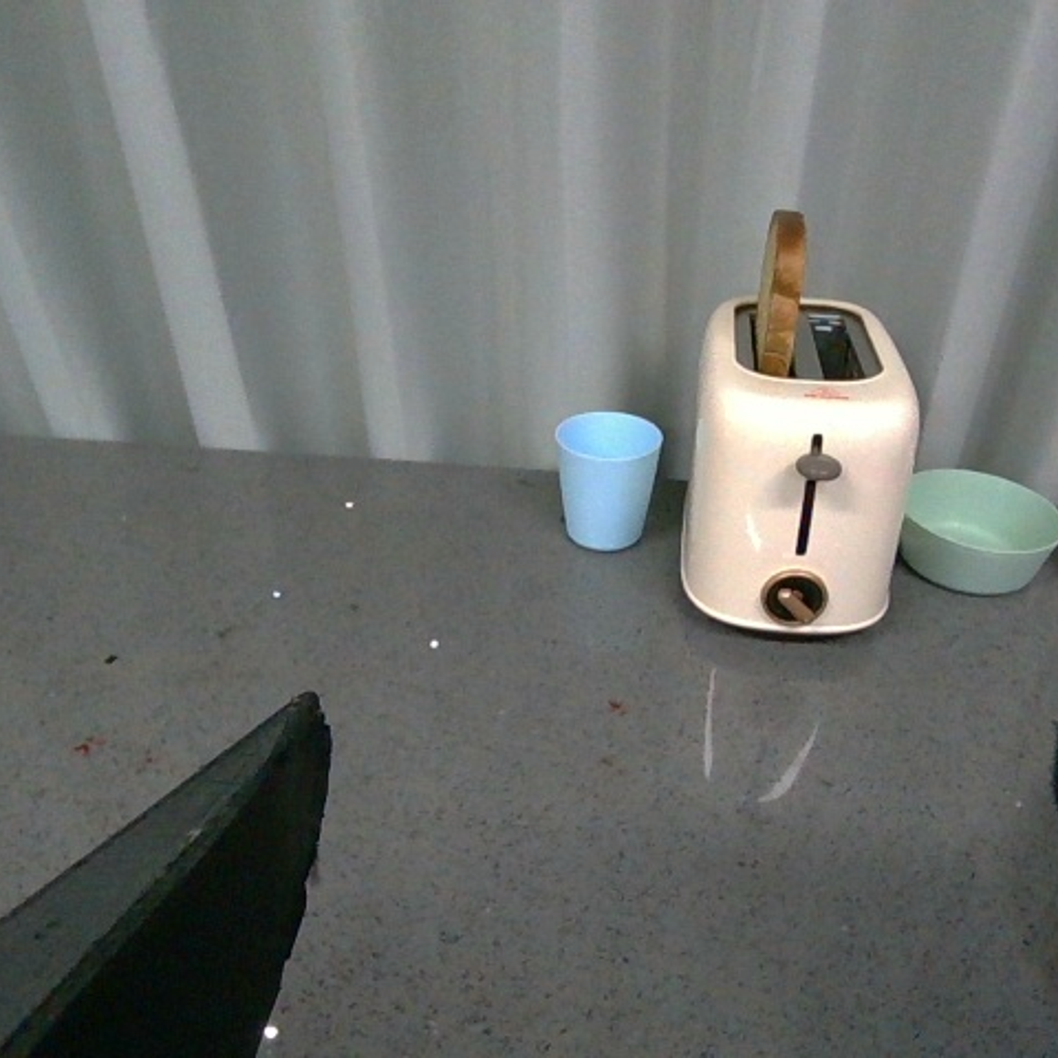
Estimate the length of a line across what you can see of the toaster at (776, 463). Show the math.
Real size ≈ 12.8 cm
Edge pixels: (692, 455), (911, 478)
Apparent size = sqrt((911 - 692)^2 + (478 - 455)^2) = 220 px
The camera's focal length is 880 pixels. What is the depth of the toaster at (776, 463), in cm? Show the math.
Depth = focal length * real size / apparent size = 880 * 12.8 / 220 = 51.2 cm
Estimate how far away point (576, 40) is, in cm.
56.9
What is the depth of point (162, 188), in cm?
64.6
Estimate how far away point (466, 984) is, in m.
0.364
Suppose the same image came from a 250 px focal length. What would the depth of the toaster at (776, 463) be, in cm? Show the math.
Depth = focal length * real size / apparent size = 250 * 12.8 / 220 = 14.5 cm
